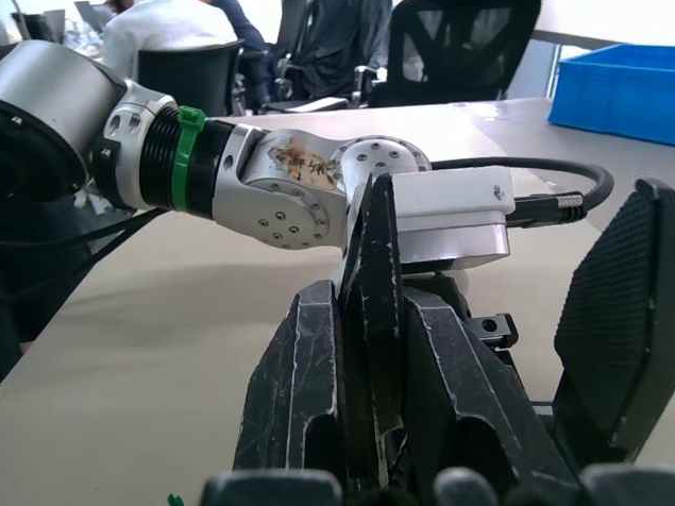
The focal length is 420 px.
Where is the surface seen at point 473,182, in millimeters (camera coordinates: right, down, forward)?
(40, -21, 122)

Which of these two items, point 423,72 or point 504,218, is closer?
point 504,218

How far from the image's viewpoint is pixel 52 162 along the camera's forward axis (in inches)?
7.98

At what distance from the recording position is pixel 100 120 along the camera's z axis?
217 mm

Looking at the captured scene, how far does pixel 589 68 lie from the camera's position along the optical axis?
51.2cm

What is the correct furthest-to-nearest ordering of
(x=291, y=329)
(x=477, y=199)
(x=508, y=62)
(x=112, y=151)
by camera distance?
1. (x=508, y=62)
2. (x=112, y=151)
3. (x=477, y=199)
4. (x=291, y=329)

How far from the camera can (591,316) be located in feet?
0.281

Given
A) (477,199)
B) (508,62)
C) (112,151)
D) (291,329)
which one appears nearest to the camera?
(291,329)

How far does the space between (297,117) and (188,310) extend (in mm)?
469

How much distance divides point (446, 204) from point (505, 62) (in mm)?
1411

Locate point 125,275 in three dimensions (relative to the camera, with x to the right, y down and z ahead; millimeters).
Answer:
(-151, 16, 297)

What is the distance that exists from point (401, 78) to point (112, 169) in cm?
140.8

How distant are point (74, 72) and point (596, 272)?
247 millimetres

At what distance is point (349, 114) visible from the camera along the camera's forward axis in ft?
2.159

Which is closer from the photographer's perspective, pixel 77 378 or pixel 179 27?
pixel 77 378

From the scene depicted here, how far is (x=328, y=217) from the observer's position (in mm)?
223

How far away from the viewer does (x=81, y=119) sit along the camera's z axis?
20.8 centimetres

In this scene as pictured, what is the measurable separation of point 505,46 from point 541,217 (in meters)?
1.391

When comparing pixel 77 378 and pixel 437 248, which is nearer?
pixel 437 248

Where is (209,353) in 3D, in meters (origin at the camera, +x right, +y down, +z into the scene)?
(-0.071, 0.056, 0.232)

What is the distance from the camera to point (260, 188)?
0.712ft

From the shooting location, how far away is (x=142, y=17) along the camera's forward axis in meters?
1.258

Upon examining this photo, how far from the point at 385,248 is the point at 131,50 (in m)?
1.503
